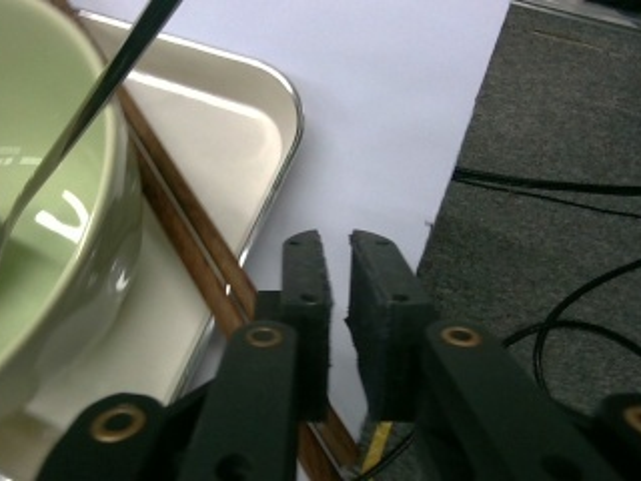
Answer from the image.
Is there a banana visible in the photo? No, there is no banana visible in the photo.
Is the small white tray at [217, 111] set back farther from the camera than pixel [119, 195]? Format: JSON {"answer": true}
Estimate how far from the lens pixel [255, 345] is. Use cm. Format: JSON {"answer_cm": 6.7}
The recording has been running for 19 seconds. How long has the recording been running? The recording has been running for 19 seconds.
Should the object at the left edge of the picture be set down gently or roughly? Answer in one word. Gently
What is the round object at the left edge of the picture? It is a light green bowl.
